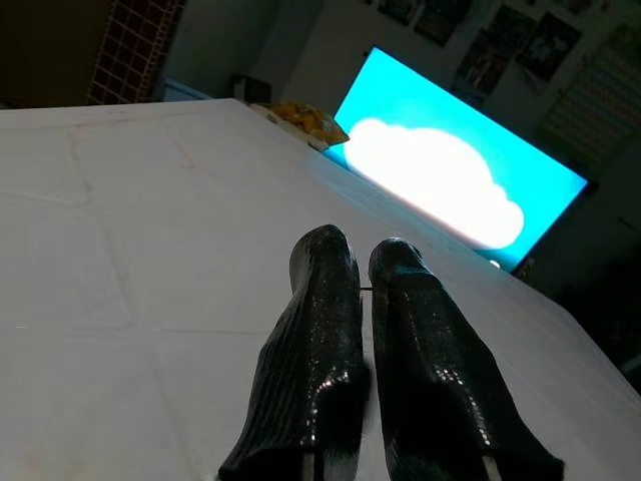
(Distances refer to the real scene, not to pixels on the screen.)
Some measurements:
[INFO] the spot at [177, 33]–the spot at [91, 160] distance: 863 mm
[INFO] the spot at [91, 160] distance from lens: 377 mm
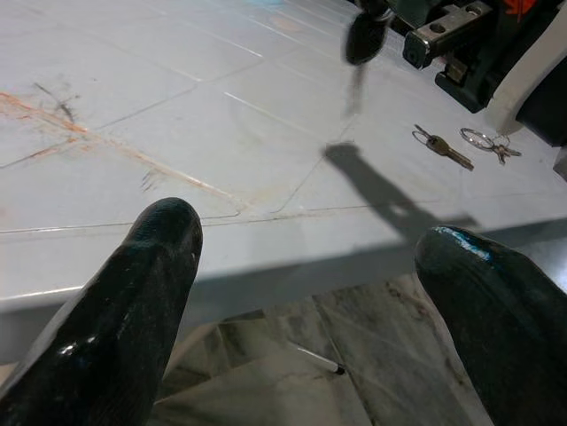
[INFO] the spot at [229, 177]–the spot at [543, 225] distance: 291 mm
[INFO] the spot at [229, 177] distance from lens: 212 mm
